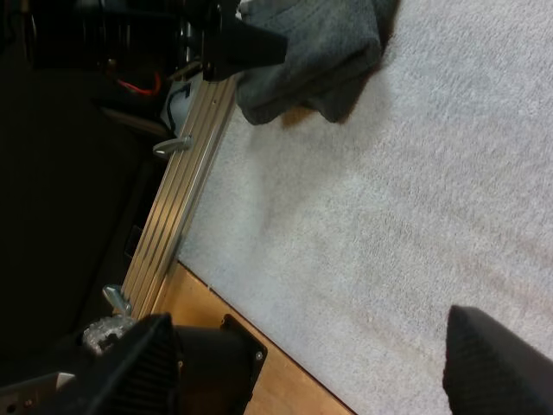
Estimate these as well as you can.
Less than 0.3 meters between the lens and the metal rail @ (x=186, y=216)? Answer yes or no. no
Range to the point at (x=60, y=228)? about 0.889 meters
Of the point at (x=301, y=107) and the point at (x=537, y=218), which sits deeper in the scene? the point at (x=301, y=107)
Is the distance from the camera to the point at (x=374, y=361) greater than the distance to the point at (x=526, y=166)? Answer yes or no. yes
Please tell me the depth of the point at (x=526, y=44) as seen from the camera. about 0.383 meters
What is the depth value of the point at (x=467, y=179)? about 0.400 meters
